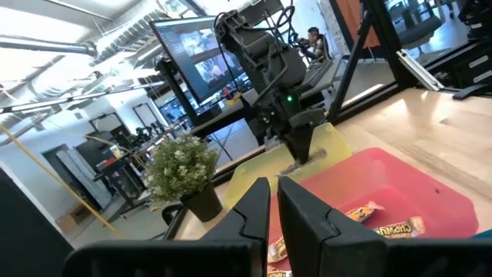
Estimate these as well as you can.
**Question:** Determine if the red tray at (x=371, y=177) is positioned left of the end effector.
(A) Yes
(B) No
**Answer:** (B)

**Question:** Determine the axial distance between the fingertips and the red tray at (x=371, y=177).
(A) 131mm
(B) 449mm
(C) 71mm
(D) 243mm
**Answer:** (D)

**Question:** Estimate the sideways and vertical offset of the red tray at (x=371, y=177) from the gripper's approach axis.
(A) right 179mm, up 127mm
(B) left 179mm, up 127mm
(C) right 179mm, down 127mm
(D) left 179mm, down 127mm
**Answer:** (C)

